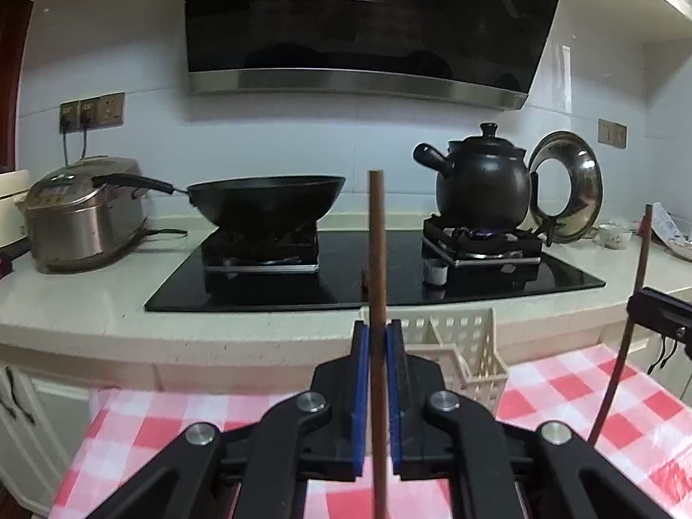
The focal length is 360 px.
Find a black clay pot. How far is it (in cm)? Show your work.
Pixel: (484, 182)
Opposite edges: (464, 140), (493, 229)
Size in the image = sqrt((493 - 464)^2 + (229 - 140)^2) = 94 px
True size ≈ 18.9 cm
Depth = focal length * true size / size in the image = 360 * 18.9 / 94 = 72.4 cm
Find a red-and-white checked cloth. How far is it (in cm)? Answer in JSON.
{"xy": [655, 440], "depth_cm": 30.5}
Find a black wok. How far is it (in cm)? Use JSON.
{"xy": [267, 206], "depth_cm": 55.4}
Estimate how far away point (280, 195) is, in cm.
54.1
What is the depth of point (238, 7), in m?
0.62
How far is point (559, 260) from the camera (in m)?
0.74
